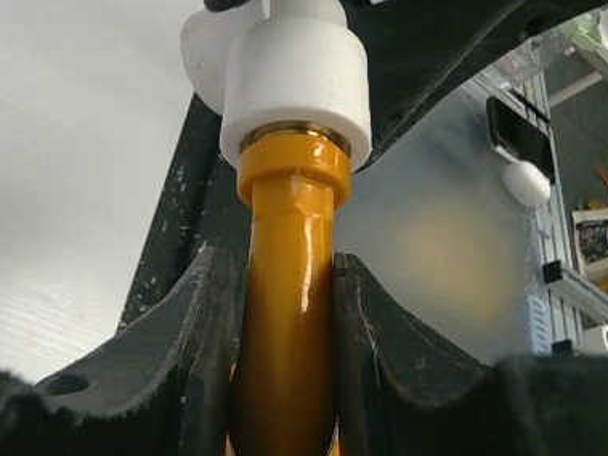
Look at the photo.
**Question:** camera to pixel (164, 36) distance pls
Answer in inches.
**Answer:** ~21.6 in

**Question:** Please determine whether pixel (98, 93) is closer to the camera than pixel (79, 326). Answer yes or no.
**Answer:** no

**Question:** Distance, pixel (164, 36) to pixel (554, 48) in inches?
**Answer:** ~25.4 in

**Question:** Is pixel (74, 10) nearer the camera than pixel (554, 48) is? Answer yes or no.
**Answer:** yes

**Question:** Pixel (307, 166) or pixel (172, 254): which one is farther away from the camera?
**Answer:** pixel (172, 254)

